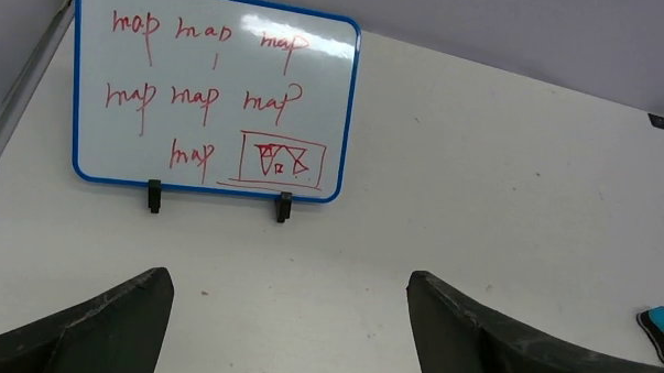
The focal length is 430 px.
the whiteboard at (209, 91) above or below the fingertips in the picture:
above
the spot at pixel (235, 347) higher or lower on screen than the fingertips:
lower
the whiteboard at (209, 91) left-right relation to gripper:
left
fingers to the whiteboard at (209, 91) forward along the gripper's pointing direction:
13.0 in
